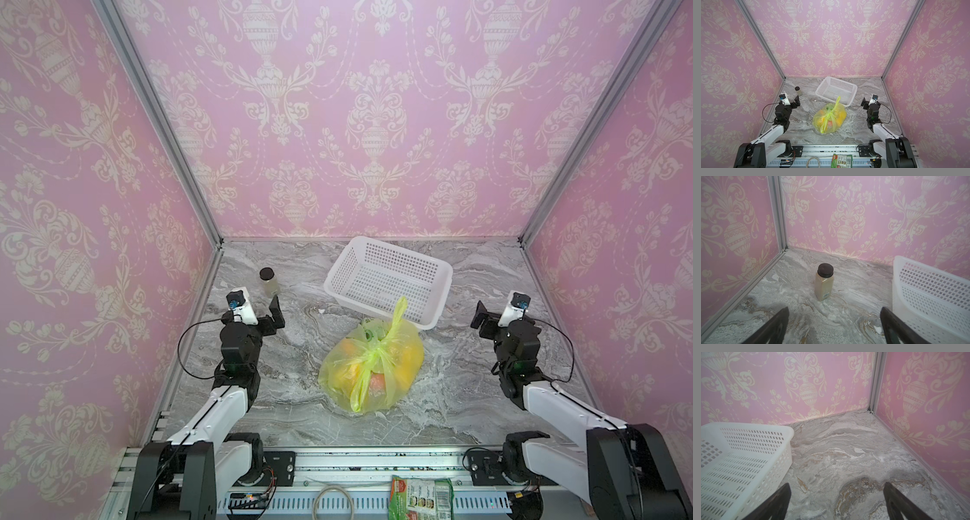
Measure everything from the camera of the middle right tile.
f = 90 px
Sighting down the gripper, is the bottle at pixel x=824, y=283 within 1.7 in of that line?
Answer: No.
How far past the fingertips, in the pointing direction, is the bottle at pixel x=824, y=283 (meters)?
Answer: 0.136
